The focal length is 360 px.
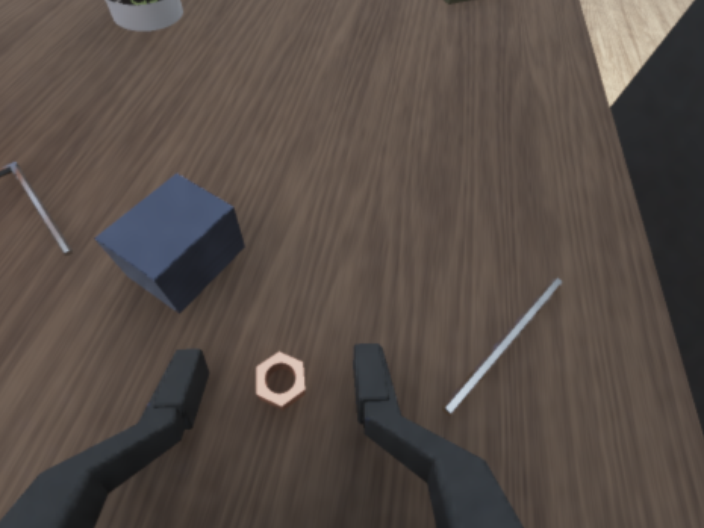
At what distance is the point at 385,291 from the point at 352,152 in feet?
0.28

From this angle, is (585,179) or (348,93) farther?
(348,93)

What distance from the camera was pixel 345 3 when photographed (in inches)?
11.04

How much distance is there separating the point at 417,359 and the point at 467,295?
0.04m

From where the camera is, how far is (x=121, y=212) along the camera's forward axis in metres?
0.16

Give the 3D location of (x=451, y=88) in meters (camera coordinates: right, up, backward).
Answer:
(0.061, 0.108, -0.233)

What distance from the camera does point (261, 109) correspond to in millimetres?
207

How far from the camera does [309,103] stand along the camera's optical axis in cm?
21.4

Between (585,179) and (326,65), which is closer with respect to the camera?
(585,179)

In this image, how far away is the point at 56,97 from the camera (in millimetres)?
198

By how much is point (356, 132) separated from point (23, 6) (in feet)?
0.83

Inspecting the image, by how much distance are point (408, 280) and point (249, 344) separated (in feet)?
0.23

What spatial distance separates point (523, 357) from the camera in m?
0.14

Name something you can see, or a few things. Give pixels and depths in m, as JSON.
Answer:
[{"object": "hex key", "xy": [31, 195], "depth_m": 0.157}, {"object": "nut", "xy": [274, 366], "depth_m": 0.125}, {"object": "block", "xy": [174, 241], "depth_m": 0.123}]

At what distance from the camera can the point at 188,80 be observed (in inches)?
8.49

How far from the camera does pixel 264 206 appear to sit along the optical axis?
0.17m

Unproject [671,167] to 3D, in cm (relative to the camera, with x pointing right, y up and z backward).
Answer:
(31.9, 9.5, -38.9)
